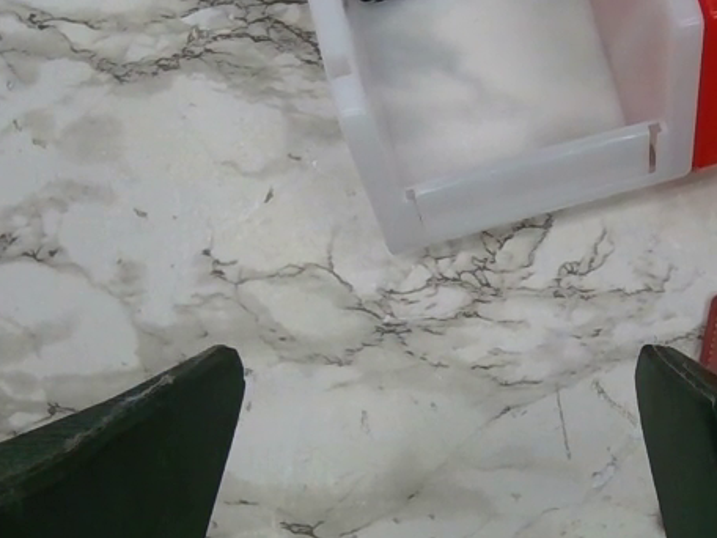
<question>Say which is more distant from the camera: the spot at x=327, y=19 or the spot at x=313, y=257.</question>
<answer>The spot at x=313, y=257.</answer>
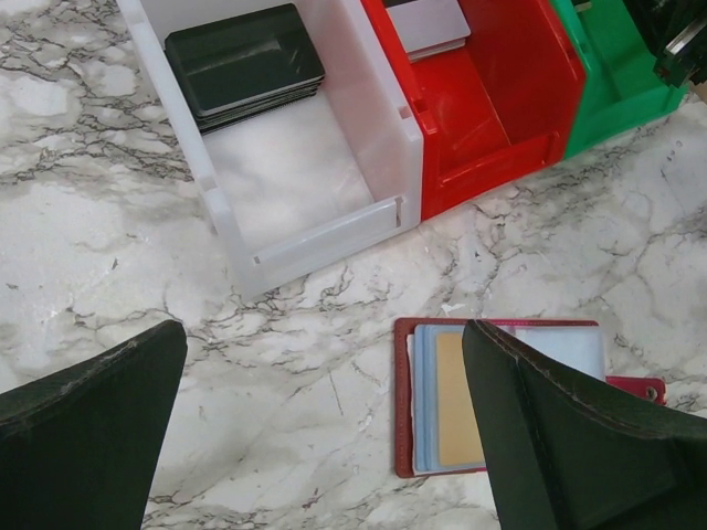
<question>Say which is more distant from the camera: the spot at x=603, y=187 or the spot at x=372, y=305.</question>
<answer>The spot at x=603, y=187.</answer>
